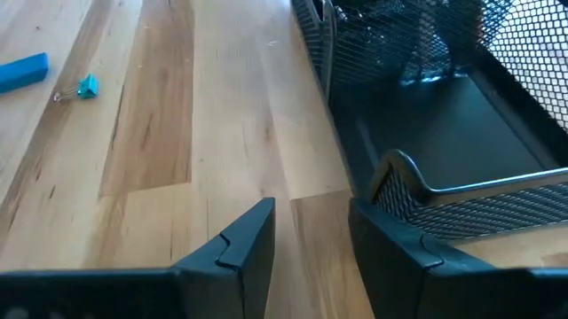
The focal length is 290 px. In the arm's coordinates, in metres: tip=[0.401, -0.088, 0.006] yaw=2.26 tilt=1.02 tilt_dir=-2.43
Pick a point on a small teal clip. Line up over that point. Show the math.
Small teal clip: at (84, 86)
Spot straight below the gripper: (316, 224)
Offset right in the picture ≈ -0.133 m
Offset up in the picture ≈ 0.087 m
Picture right, in the arm's axes = (cos(yaw), sin(yaw)) = (cos(2.26), sin(2.26)) = (-0.636, 0.772)
Picture up, in the arm's axes = (-sin(yaw), cos(yaw)) = (-0.772, -0.636)
Move = offset right × picture right + offset up × picture up = -0.133 × (-0.636, 0.772) + 0.087 × (-0.772, -0.636) = (0.017, -0.158) m
New position = tip + move = (0.401, -0.088) + (0.017, -0.158) = (0.418, -0.246) m
Distance to move = √(0.017² + (-0.158)²) = 0.159 m
Lined up before moving (within 0.02 m)? 0.159 ≥ 0.02, so no
